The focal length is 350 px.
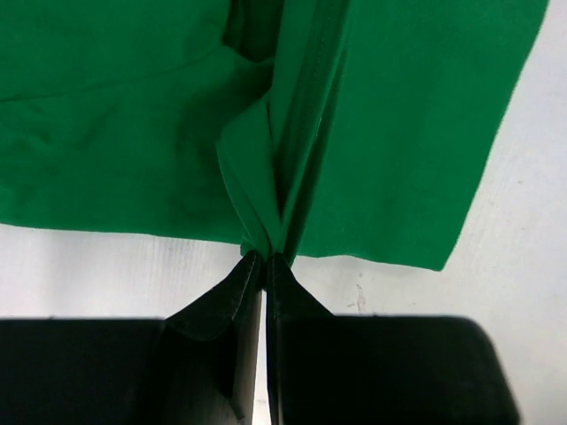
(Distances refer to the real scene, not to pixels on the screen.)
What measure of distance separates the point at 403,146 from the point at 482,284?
0.15m

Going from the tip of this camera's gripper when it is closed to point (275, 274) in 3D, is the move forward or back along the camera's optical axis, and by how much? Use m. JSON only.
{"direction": "back", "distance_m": 0.038}

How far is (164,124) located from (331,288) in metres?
0.16

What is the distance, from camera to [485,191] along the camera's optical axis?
25.1cm

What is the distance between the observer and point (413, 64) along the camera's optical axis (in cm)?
19.0

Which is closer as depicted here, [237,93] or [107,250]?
[237,93]

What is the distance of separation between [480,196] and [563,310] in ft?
0.51

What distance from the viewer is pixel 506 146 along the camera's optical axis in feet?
0.79

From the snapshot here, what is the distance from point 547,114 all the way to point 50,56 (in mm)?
309

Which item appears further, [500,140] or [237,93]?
[500,140]

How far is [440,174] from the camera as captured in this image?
221 mm

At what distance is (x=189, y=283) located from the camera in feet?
0.76

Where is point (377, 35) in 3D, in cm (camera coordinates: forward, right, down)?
(17.8, 5.1, -9.5)

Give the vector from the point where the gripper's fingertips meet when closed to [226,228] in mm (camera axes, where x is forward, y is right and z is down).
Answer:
(63, -27, -10)

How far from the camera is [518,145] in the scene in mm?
243

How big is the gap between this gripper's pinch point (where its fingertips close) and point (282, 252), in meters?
0.007

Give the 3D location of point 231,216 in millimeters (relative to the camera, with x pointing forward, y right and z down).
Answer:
(209, -29, -1)

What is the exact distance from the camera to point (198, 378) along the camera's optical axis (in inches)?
1.80

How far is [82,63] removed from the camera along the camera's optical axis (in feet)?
0.57

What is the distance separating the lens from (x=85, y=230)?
0.666 feet

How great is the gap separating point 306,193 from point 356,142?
5.8 cm

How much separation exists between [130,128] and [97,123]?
0.02 m

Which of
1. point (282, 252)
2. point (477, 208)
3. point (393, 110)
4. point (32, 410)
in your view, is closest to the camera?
point (32, 410)

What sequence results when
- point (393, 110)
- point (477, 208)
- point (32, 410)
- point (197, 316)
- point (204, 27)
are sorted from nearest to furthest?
point (32, 410) → point (197, 316) → point (204, 27) → point (393, 110) → point (477, 208)

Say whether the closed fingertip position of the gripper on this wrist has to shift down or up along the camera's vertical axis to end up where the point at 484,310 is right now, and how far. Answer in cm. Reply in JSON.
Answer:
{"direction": "down", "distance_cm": 6.1}

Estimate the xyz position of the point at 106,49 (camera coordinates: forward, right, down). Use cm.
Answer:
(17.1, -8.6, -8.5)

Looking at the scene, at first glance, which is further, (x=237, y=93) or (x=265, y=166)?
(x=237, y=93)
